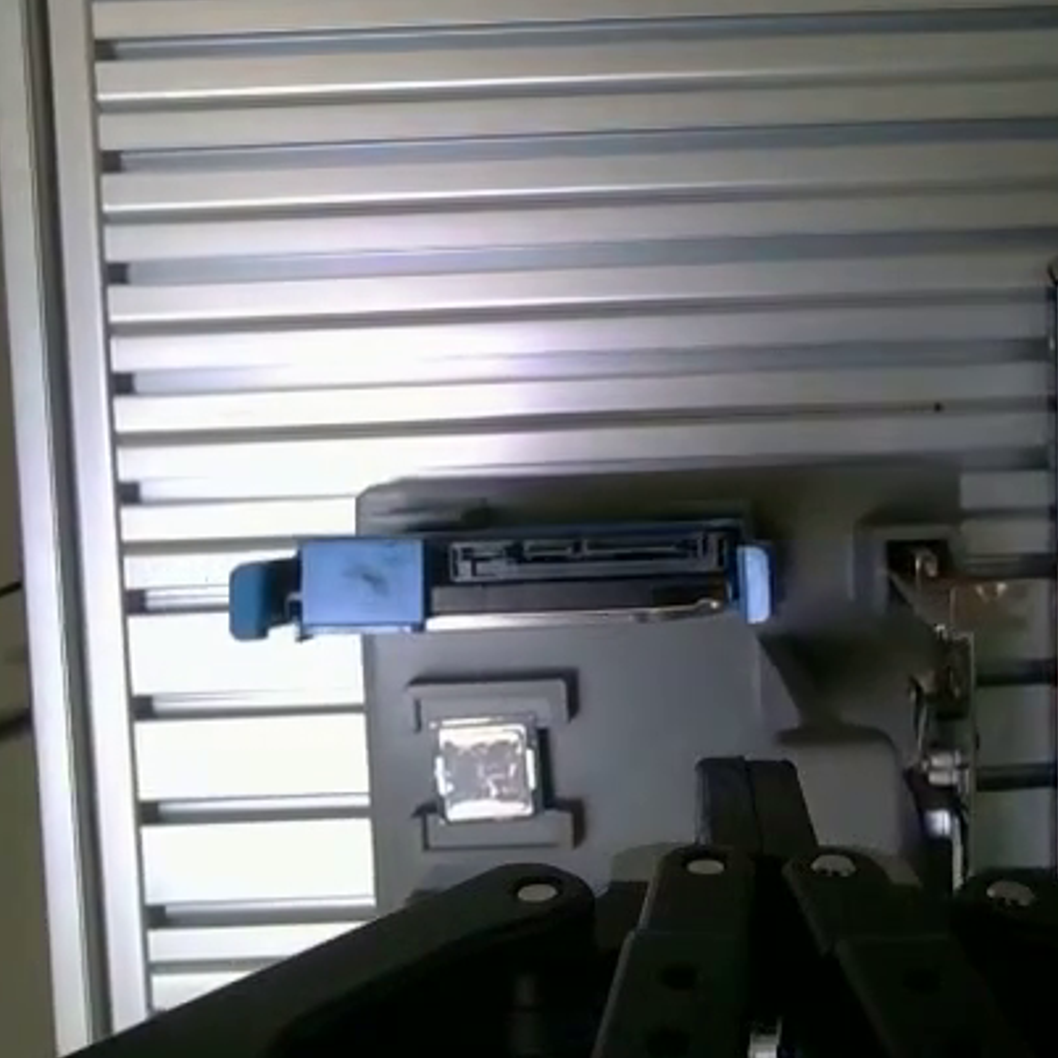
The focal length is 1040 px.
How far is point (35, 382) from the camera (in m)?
0.37
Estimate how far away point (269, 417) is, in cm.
37.6
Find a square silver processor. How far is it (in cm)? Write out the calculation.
Position in the image: (488, 759)
Edge pixels: (435, 772), (535, 772)
Size in the image = 535 - 435 = 100 px
Real size ≈ 3.5 cm
Distance from the camera = focal length · real size / size in the image = 1040 · 3.5 / 100 = 36.4 cm
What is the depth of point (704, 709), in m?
0.37
